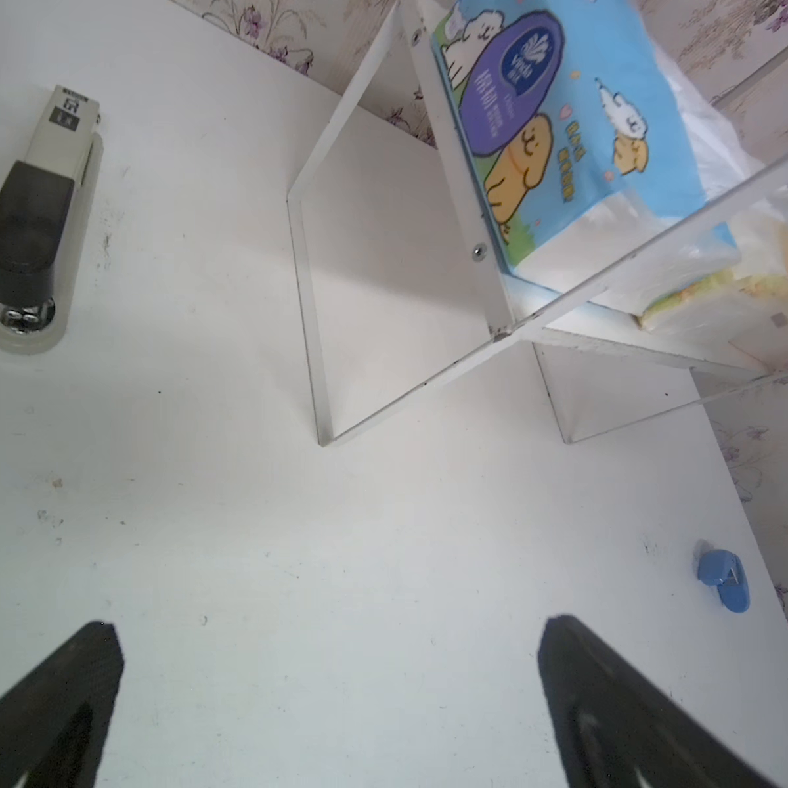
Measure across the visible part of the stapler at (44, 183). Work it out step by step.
True span ≈ 15.1 cm
Edge pixels: (9, 351), (65, 87)
Span in pixels = √((65 − 9)² + (351 − 87)²) = 270 px
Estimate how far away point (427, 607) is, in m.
0.297
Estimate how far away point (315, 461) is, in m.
0.294
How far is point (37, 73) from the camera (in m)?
0.294
